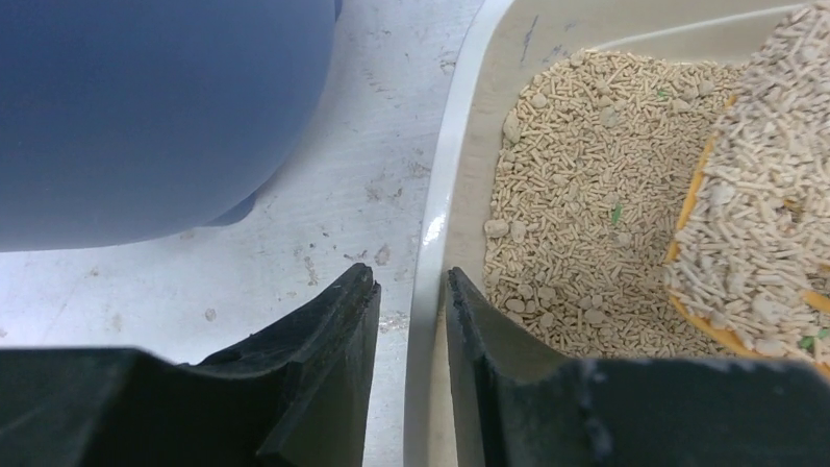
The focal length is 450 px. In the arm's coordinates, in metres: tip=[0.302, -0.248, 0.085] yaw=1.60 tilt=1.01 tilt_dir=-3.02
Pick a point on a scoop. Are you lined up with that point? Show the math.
Scoop: pixel (684, 227)
Spot straight below the gripper: (436, 273)
Offset right in the image ≈ 0.086 m
Offset up in the image ≈ 0.014 m
Image right, in the arm's axes = (cos(yaw), sin(yaw)) = (cos(1.60), sin(1.60)) = (-0.029, 1.000)
Image up, in the arm's axes = (-sin(yaw), cos(yaw)) = (-1.000, -0.029)
Move = offset right × image right + offset up × image up = 0.086 × (-0.029, 1.000) + 0.014 × (-1.000, -0.029) = (-0.016, 0.086) m
New position = tip + move = (0.302, -0.248) + (-0.016, 0.086) = (0.286, -0.162) m
Length of the move = √((-0.016)² + 0.086²) = 0.087 m
Lined up (within 0.02 m)? 0.087 ≥ 0.02, so no
